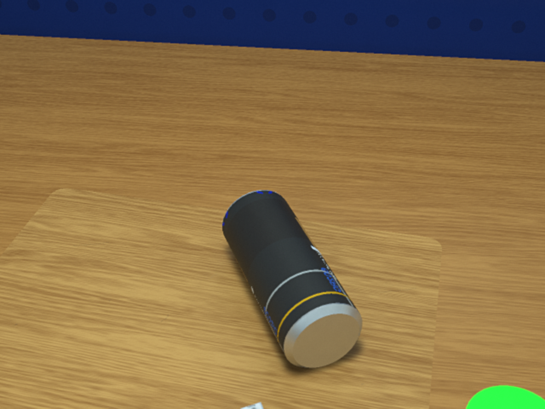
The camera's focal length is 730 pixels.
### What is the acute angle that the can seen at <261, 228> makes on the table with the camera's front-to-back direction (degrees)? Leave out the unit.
20

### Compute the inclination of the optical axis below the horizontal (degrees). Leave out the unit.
37

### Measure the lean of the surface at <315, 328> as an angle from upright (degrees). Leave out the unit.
0

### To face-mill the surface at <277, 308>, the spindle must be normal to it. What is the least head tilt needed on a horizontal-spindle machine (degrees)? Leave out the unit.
29

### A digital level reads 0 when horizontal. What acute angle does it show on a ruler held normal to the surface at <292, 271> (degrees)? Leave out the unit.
76

